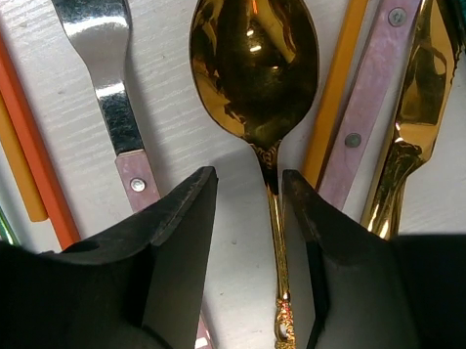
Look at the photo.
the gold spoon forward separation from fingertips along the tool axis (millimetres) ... 7
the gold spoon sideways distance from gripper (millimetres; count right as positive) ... 3
